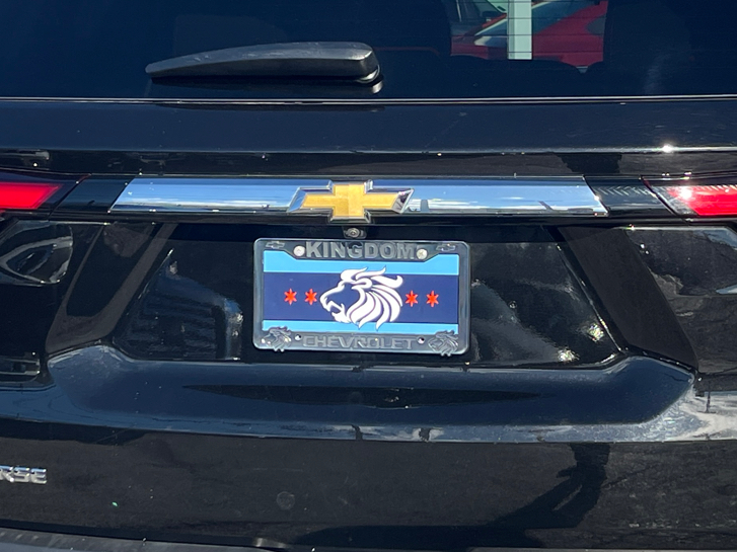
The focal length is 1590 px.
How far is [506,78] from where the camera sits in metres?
2.45

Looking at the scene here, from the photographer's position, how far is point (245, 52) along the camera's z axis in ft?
8.29

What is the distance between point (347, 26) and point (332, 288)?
0.45m

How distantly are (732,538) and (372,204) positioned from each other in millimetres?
732

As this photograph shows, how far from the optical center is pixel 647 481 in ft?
7.66

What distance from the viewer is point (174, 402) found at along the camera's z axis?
8.16 ft

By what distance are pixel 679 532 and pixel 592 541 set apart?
13 cm

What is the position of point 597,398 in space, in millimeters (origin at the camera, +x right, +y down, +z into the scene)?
(342, 183, 2352)

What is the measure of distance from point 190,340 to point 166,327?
0.15 feet

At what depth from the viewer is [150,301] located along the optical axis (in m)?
2.51

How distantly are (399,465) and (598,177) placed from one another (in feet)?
1.73

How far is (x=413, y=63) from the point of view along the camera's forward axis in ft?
8.17

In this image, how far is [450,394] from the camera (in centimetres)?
240

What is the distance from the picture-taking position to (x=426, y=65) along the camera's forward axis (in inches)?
97.9

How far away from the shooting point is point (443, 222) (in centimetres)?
237

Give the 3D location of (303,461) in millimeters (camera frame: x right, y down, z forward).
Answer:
(-99, 285, 2434)

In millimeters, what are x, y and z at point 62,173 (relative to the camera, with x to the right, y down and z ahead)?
(-483, -161, 2526)

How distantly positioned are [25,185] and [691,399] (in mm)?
1095
